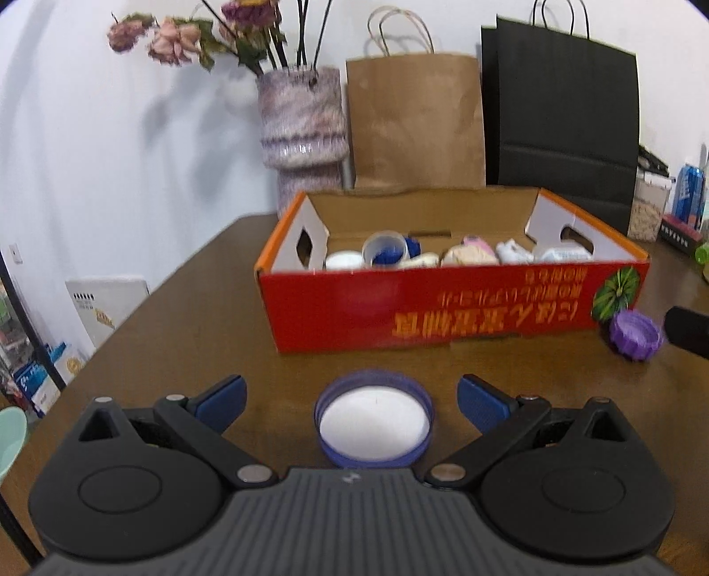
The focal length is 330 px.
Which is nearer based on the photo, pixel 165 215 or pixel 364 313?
pixel 364 313

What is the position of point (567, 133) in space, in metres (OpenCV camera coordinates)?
(0.313, -0.237, 0.365)

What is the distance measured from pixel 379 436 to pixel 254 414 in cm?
8.4

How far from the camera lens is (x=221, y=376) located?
0.757 ft

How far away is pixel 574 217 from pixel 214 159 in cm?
61.8

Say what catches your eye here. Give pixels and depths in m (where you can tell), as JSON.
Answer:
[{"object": "clear cup", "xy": [382, 244]}, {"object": "blue-rimmed lid", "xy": [375, 422], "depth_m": 0.178}]

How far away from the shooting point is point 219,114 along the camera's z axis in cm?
52.5

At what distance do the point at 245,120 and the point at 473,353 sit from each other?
55.1 centimetres

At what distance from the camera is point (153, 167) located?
0.59 metres

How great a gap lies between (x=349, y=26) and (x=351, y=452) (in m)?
0.59

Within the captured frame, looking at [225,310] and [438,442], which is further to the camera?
[225,310]

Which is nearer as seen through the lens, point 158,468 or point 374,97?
point 158,468

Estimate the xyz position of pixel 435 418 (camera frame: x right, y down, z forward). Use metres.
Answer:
(0.050, 0.074, 0.187)

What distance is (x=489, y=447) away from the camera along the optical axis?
2.66 inches

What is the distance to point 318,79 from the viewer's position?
15.00 inches

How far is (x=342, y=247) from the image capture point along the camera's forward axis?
0.41 meters

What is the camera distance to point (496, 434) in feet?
0.24

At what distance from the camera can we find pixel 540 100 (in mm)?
352
